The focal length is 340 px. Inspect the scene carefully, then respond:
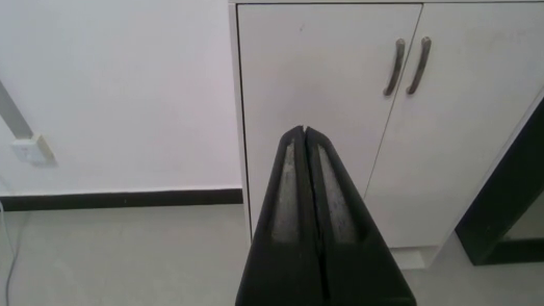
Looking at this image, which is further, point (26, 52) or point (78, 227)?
point (78, 227)

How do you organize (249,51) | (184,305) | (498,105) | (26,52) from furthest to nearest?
(184,305)
(26,52)
(498,105)
(249,51)

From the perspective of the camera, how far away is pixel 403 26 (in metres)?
0.46

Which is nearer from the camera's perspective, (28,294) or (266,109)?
(266,109)

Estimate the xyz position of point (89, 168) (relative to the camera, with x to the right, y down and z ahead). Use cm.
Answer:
(-53.0, 4.4, 99.7)

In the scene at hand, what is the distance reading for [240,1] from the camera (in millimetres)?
408

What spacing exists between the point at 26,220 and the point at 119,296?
1.414 ft

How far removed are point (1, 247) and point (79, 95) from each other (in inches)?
22.86

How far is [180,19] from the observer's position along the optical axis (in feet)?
2.33

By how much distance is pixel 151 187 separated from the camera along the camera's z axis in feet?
3.52

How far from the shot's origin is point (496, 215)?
870 millimetres

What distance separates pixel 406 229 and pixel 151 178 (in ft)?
2.42

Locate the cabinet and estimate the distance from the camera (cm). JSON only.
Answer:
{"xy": [402, 118], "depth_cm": 57.3}

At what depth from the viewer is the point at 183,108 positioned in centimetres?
86.7

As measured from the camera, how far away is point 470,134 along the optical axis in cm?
61.2

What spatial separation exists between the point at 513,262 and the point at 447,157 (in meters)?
0.62

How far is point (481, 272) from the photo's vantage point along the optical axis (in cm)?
99.5

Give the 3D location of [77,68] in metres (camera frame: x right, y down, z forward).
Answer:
(-0.441, -0.192, 0.776)
